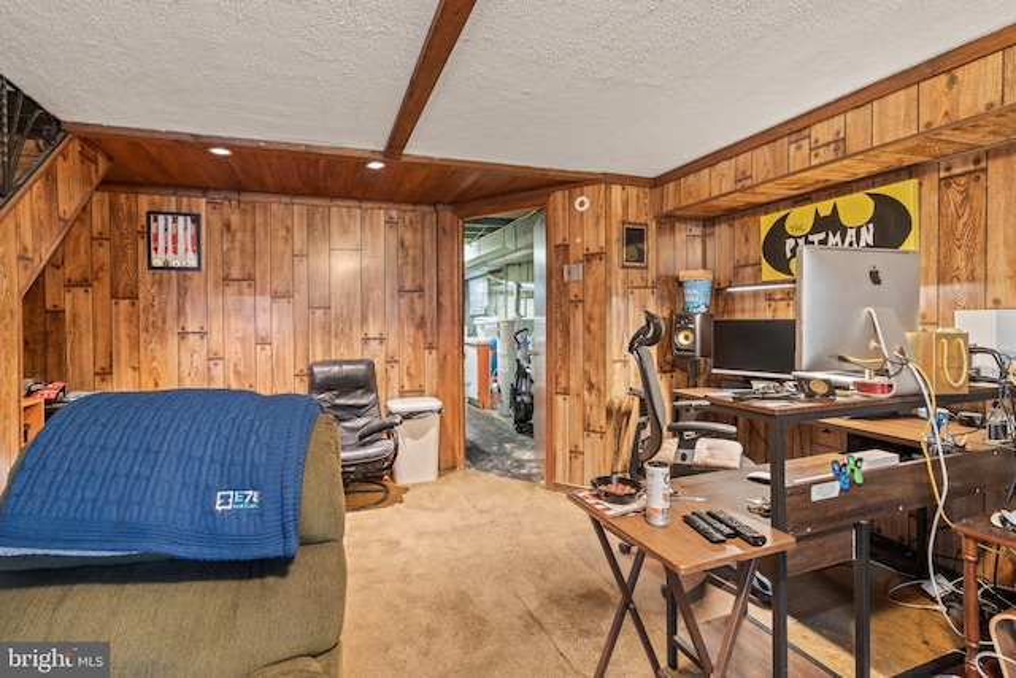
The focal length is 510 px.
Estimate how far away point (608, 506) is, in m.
1.566
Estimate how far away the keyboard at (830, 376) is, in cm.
163.4
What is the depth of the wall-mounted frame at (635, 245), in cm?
386.3
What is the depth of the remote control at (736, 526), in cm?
139.3
